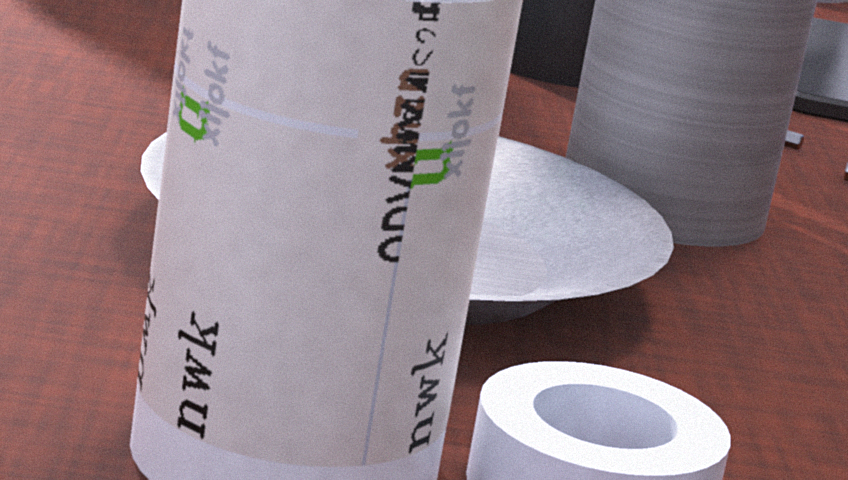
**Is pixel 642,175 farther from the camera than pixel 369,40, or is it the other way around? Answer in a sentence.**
Out of pixel 642,175 and pixel 369,40, the one further from the camera is pixel 642,175.

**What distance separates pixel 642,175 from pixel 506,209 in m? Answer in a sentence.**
A straight line from pixel 642,175 to pixel 506,209 would be 0.045 m long.

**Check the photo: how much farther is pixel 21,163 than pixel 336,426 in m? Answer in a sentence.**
The depth of pixel 21,163 exceeds that of pixel 336,426 by 0.187 m.

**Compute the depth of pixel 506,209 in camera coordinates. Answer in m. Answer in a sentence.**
From the viewpoint of this photo, pixel 506,209 is 0.593 m away.

